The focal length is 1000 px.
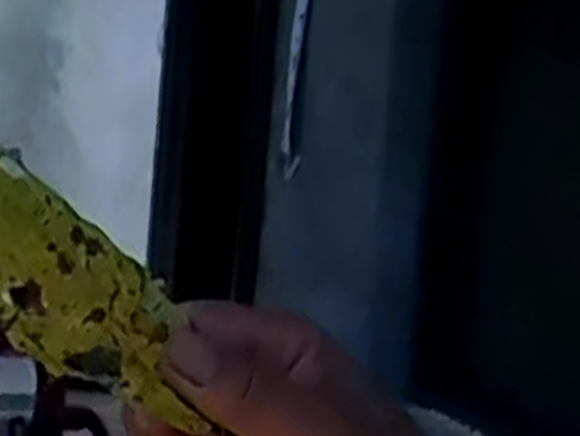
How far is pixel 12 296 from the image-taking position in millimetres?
254

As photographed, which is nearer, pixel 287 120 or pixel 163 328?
pixel 163 328

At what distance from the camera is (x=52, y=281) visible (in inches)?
10.13

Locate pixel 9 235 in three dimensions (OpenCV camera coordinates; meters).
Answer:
(-0.071, 0.004, 0.250)

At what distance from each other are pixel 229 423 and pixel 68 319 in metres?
0.058

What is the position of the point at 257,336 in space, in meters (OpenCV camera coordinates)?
(-0.010, 0.036, 0.304)

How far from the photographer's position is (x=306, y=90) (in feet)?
7.403

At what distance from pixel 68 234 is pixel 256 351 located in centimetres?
6.7

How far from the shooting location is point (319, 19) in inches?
88.25

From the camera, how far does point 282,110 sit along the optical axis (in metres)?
2.383

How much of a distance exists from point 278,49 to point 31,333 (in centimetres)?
221.3

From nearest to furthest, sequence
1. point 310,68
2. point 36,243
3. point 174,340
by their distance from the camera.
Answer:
1. point 36,243
2. point 174,340
3. point 310,68

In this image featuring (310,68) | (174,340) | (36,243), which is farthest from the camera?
(310,68)

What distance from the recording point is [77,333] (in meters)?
0.260

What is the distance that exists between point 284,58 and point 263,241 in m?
0.450

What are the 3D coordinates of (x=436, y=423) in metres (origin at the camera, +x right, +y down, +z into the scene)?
(0.252, 0.355, 1.741)

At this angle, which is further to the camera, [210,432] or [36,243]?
[210,432]

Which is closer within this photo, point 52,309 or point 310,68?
point 52,309

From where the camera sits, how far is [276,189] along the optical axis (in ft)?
7.824

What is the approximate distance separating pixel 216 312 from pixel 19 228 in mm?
75

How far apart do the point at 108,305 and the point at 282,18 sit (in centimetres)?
220.0

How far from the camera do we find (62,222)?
271 mm

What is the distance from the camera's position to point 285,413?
293mm
